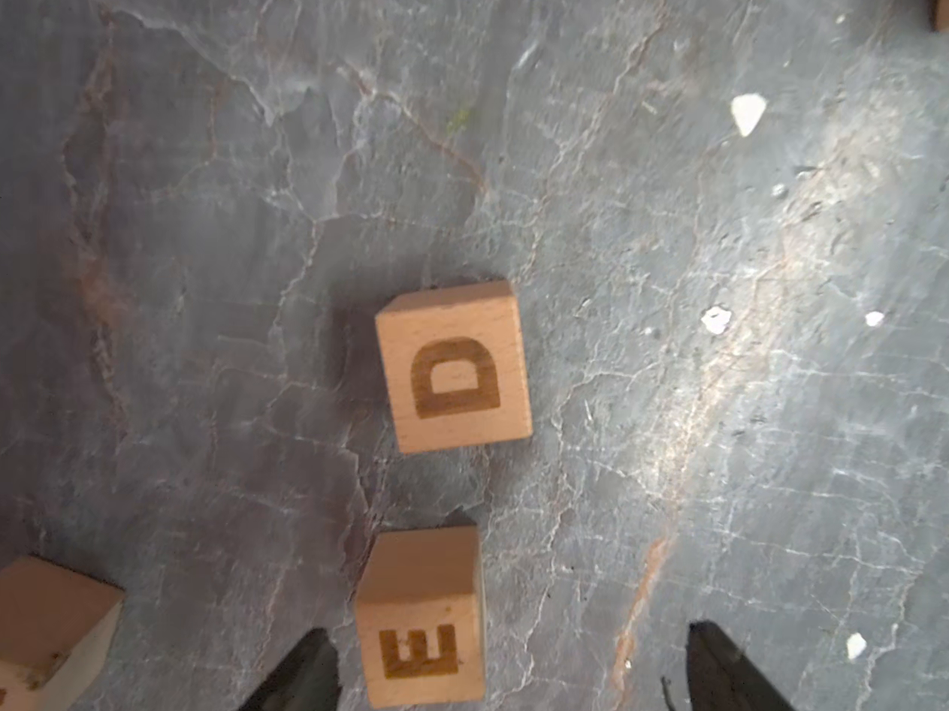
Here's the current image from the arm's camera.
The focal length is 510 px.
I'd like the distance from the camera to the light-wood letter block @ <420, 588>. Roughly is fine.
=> 13 cm
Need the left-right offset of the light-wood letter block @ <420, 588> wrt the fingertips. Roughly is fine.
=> 2 cm to the left
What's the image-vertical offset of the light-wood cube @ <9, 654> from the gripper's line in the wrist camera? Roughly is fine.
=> 3 cm down
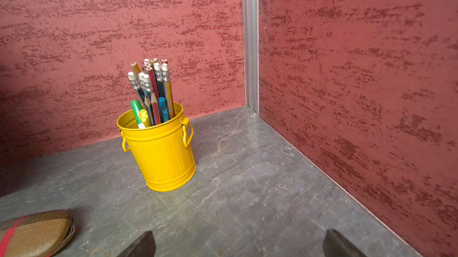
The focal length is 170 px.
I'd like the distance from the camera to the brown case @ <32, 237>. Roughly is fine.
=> 21 cm
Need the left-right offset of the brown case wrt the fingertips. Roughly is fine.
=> 25 cm to the left
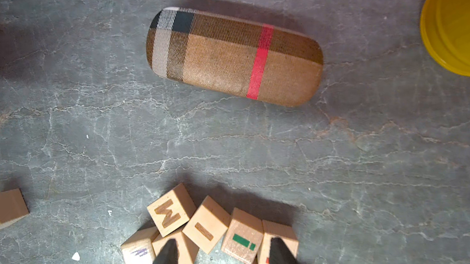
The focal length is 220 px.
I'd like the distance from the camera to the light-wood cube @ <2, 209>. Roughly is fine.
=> 22 cm
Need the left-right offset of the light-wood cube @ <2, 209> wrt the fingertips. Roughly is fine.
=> 23 cm to the left
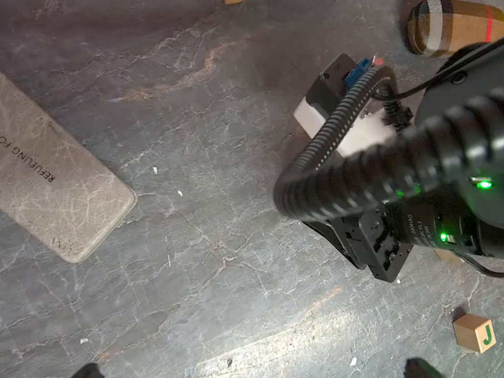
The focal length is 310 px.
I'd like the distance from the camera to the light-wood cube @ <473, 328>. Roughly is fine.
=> 37 cm
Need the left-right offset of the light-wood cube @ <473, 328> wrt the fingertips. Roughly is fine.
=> 27 cm to the right
